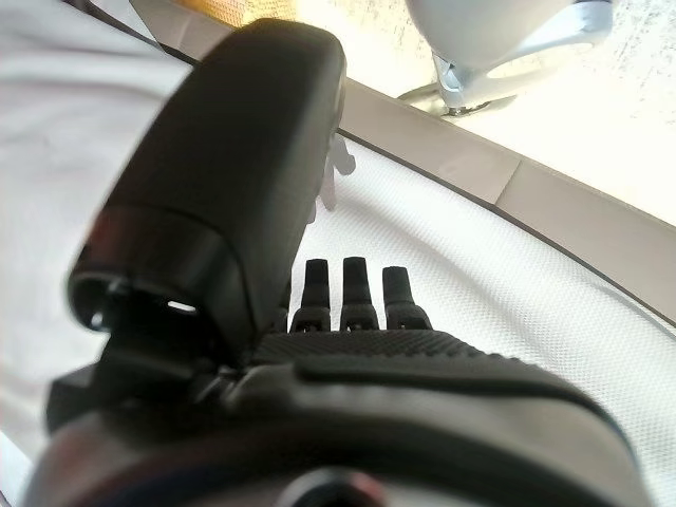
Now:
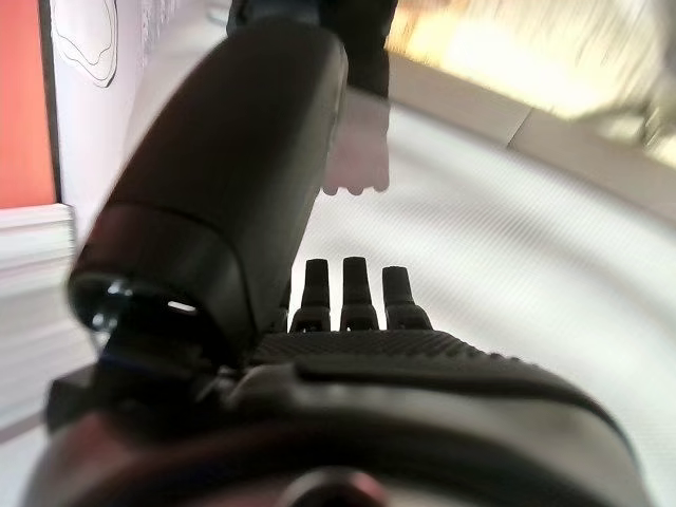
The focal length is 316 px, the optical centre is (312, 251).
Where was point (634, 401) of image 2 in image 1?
[445, 319]
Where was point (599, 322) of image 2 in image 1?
[421, 257]
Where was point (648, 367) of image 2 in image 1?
[459, 289]
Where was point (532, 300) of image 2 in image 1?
[368, 244]
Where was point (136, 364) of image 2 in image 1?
on the gripper
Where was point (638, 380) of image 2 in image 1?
[450, 301]
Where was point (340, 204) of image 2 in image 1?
hidden
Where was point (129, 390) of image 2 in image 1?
on the gripper
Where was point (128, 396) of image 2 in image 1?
on the gripper
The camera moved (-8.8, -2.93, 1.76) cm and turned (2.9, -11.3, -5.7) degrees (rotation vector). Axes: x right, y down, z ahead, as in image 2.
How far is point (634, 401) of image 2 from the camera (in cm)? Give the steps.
Same point in image 1: (445, 319)
Lens distortion: small
Without the rotation = (445, 319) rotated by (-2.9, 11.3, 5.7) degrees = (519, 363)
Disparity in x = 519 - 634 = -115 px
Pixels from centre = 519 - 312 = 207 px
Depth = (focal length · move right - pixels from centre · move ahead) / disparity = (316 · (-8.8) - 207 · 1.76) / (-115) = (-2780.8 - 364.32) / (-115) = -3145.12 / (-115) = 27.3 cm
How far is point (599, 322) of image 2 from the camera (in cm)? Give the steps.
Same point in image 1: (421, 257)
Lens distortion: small
Without the rotation = (421, 257) rotated by (-2.9, 11.3, 5.7) degrees = (495, 290)
Disparity in x = 495 - 599 = -104 px
Pixels from centre = 495 - 312 = 183 px
Depth = (focal length · move right - pixels from centre · move ahead) / disparity = (316 · (-8.8) - 183 · 1.76) / (-104) = (-2780.8 - 322.08) / (-104) = -3102.88 / (-104) = 29.8 cm
